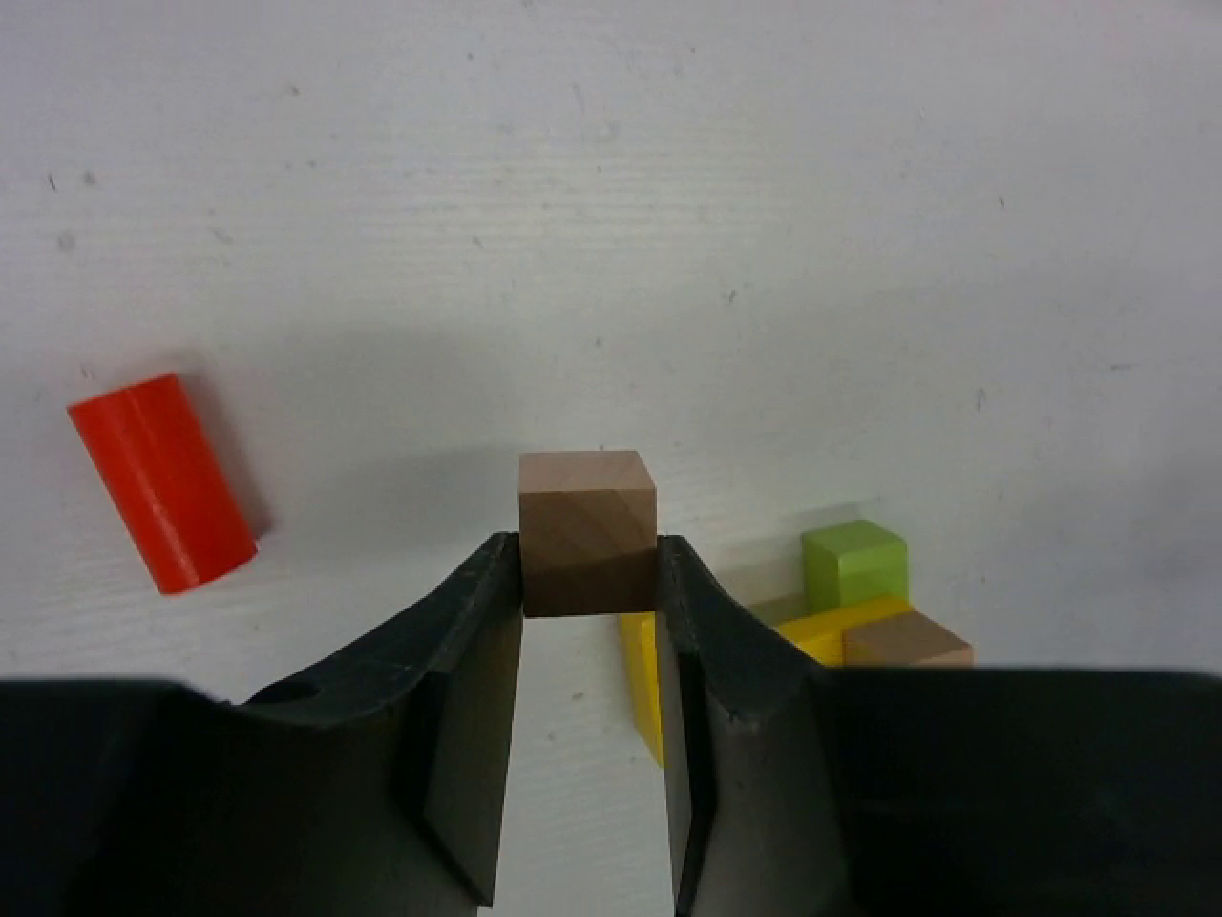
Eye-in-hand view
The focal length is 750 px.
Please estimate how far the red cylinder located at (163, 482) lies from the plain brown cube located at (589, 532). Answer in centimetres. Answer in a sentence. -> The red cylinder located at (163, 482) and the plain brown cube located at (589, 532) are 10.9 centimeters apart.
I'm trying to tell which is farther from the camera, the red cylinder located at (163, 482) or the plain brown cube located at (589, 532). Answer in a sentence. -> Between the red cylinder located at (163, 482) and the plain brown cube located at (589, 532), the greater distance from the camera belongs to the red cylinder.
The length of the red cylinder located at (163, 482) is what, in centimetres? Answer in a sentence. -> The estimate for the length of the red cylinder located at (163, 482) is 4.9 centimeters.
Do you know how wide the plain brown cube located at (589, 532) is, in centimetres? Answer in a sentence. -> Side to side, the width of the plain brown cube located at (589, 532) is about 2.5 centimeters.
